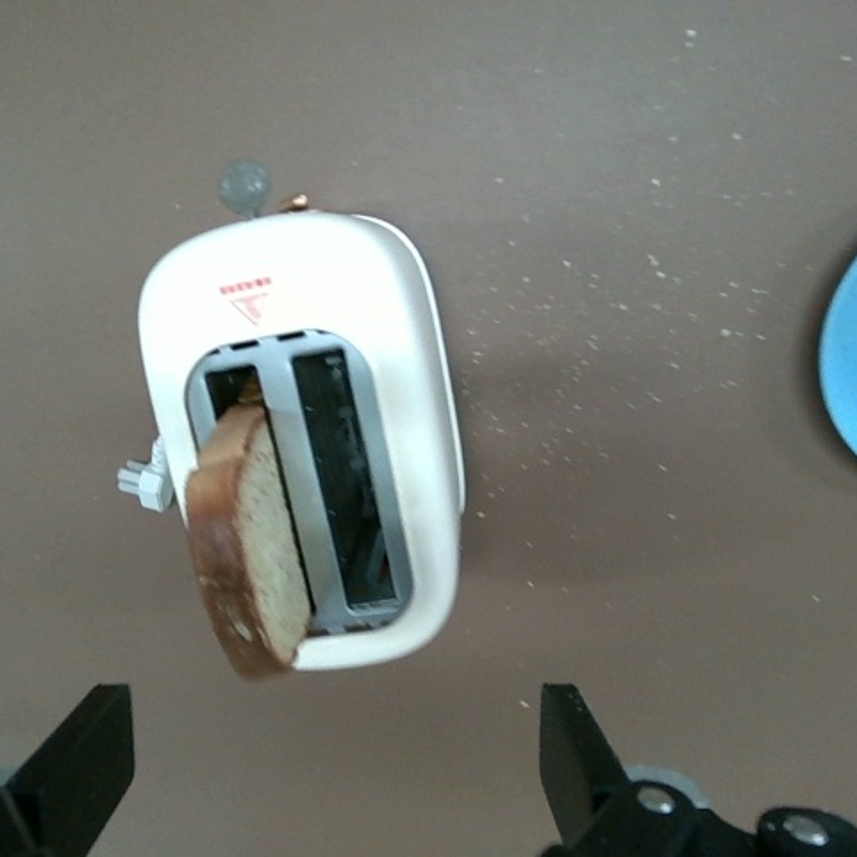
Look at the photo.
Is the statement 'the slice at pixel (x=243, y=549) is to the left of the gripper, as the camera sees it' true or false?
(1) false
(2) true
2
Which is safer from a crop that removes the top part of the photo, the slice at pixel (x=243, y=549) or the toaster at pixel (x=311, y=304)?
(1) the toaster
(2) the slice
2
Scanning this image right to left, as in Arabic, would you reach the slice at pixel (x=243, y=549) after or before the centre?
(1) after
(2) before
1
